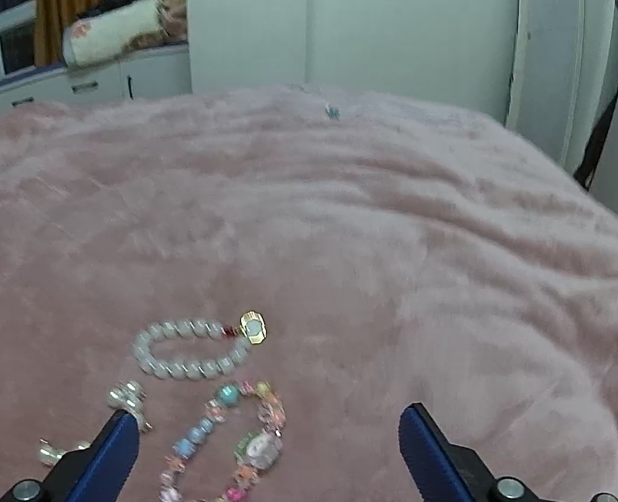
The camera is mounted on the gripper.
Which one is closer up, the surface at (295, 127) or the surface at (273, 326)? The surface at (273, 326)
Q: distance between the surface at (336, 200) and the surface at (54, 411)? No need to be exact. About 0.31 m
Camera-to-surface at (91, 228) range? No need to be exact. About 0.32 m
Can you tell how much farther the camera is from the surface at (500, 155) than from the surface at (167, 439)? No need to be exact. About 0.34 m
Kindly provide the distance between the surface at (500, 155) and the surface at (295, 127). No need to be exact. About 0.31 m
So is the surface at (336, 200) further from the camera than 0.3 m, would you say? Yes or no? Yes
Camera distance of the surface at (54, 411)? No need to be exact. About 0.18 m
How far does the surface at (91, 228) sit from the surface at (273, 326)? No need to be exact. About 0.21 m
